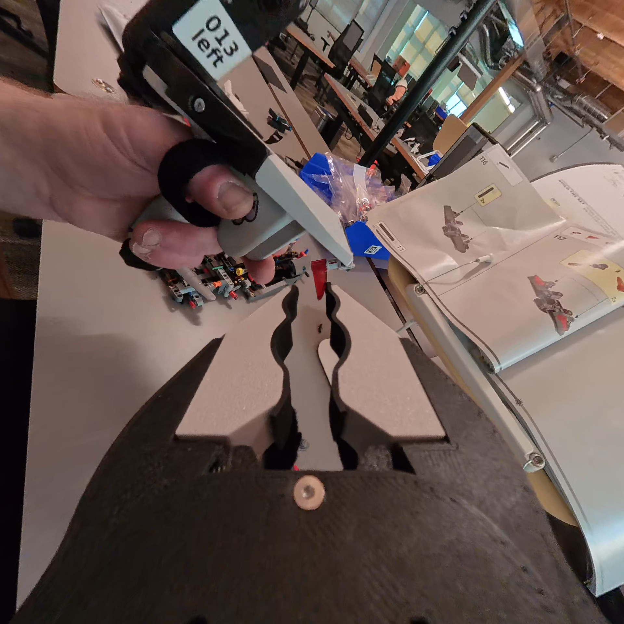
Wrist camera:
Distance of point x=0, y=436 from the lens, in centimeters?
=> 19.3 cm.
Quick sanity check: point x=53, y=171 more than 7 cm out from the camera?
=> Yes.
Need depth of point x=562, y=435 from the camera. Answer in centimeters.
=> 24.0 cm.
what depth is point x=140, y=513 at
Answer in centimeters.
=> 4.6 cm.
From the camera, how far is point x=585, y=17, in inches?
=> 161.9 in.
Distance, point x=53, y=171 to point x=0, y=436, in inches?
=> 7.7 in.
